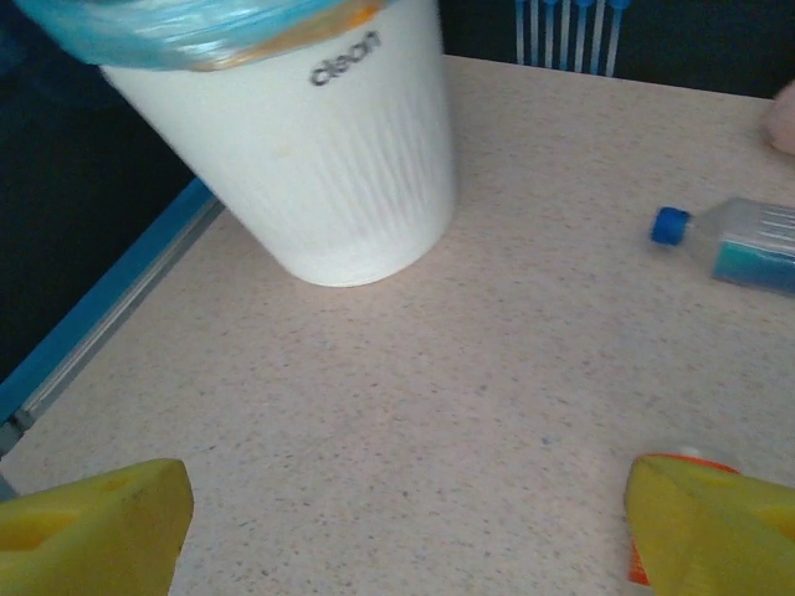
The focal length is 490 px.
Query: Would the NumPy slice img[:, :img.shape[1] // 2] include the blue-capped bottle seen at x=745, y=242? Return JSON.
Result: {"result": "no"}
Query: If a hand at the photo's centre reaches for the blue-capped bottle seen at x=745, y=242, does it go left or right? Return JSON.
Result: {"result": "right"}
